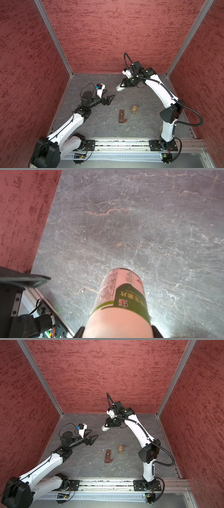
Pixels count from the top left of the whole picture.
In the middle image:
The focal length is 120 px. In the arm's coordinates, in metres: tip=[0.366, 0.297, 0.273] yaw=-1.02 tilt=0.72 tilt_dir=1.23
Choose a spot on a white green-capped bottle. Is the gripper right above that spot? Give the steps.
White green-capped bottle: pixel (122, 306)
Going straight down, the gripper lands at: (113, 334)
Offset right in the image ≈ 0.012 m
Offset up in the image ≈ 0.024 m
Image right, in the arm's axes = (cos(yaw), sin(yaw)) = (cos(-1.02), sin(-1.02)) = (0.523, -0.852)
Image up, in the arm's axes = (-sin(yaw), cos(yaw)) = (0.852, 0.523)
Move = offset right × image right + offset up × image up = 0.012 × (0.523, -0.852) + 0.024 × (0.852, 0.523) = (0.027, 0.002) m
Goal = tip + move = (0.366, 0.297) + (0.027, 0.002) = (0.393, 0.299) m
Distance to move = √(0.027² + 0.002²) = 0.027 m
Lined up (within 0.02 m)? 0.027 ≥ 0.02, so no
